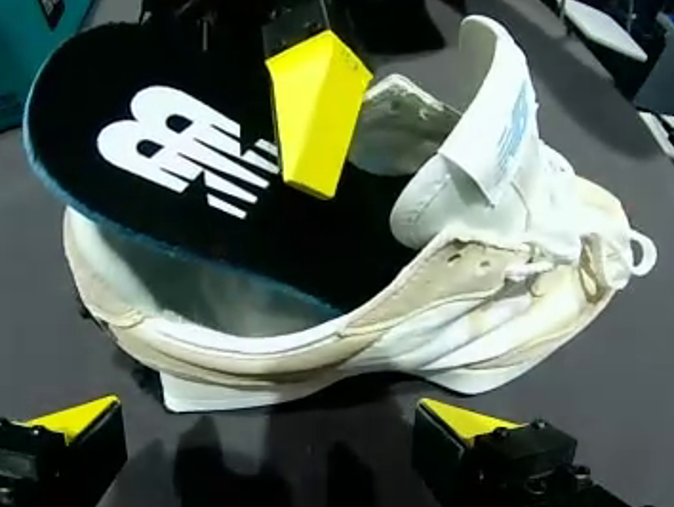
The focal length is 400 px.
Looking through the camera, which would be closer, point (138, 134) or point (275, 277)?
point (138, 134)

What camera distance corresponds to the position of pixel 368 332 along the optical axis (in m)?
0.12

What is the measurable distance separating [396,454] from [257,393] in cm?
7.7

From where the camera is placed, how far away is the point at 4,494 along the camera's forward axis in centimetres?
4.2

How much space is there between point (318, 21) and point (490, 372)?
6.63 inches

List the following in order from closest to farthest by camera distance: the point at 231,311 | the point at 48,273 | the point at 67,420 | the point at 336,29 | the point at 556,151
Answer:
the point at 67,420, the point at 336,29, the point at 231,311, the point at 48,273, the point at 556,151

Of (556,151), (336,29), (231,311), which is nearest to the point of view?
(336,29)

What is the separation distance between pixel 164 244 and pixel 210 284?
2.10 inches

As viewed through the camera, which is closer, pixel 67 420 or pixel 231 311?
pixel 67 420

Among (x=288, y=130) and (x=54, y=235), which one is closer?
(x=288, y=130)

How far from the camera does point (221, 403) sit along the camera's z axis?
0.18 m

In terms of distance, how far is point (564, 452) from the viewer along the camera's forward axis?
0.07 metres

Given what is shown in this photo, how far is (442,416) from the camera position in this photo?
0.303ft

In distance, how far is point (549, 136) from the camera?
30.0 centimetres

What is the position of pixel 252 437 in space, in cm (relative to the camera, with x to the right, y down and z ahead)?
(-4.0, 9.0, 18.0)

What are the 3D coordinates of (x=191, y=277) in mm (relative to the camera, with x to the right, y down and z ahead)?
(-46, 8, 122)

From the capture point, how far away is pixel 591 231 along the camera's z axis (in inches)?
6.17

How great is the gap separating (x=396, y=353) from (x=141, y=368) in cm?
13.6

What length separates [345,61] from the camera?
10.0 cm

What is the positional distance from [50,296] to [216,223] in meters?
0.19

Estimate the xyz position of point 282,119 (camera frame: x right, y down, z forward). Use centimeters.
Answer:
(-1.3, -3.4, 9.7)

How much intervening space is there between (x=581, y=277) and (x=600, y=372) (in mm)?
89

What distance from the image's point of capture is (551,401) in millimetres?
200
